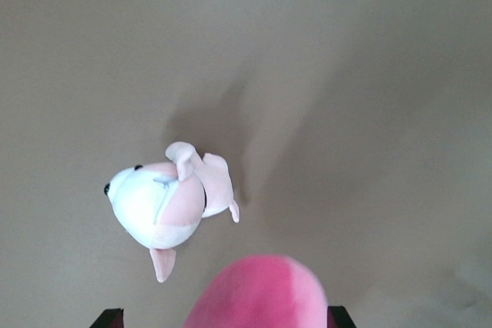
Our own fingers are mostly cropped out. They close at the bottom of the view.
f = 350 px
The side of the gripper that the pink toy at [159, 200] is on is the left.
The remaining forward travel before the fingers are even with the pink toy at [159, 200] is 21.4 centimetres.
